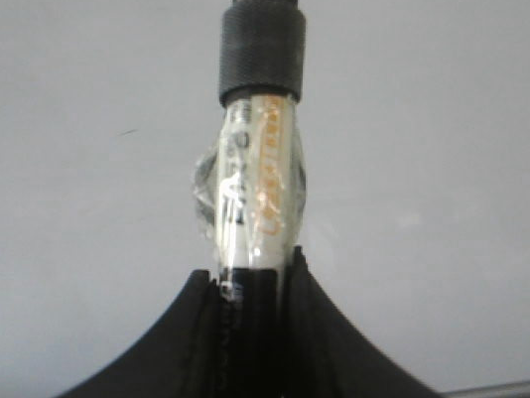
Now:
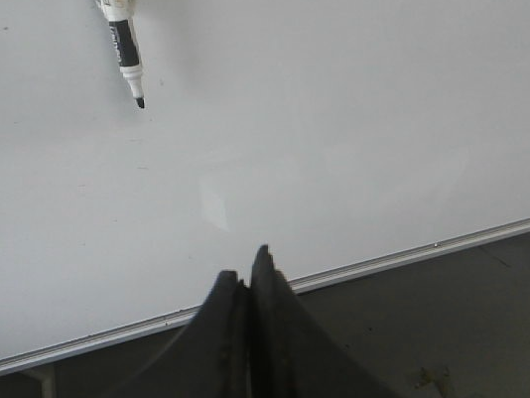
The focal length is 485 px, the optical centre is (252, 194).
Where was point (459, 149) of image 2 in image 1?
out of view
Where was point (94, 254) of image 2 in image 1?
hidden
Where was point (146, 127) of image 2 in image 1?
hidden
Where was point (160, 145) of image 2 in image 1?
hidden
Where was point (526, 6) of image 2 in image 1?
out of view
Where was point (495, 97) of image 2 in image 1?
out of view
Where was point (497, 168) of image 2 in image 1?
out of view
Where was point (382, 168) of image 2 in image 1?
out of view
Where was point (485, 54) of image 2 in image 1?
out of view
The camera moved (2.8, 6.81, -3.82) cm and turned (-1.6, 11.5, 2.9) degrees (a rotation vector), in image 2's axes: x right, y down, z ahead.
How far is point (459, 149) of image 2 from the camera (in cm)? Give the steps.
In image 1: out of view, so can't triangulate
Depth ~ 43.6 cm
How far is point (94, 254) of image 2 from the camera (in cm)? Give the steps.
In image 1: hidden, so can't triangulate
Depth ~ 40.7 cm
